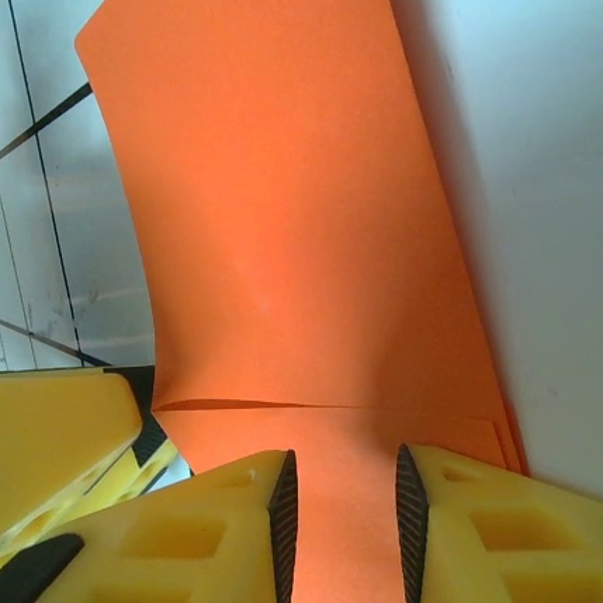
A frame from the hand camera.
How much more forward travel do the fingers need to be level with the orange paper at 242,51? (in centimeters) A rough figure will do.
about 4cm
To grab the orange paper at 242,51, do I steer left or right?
left
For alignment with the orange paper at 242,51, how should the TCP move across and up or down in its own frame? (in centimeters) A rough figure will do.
2cm left; 6cm up
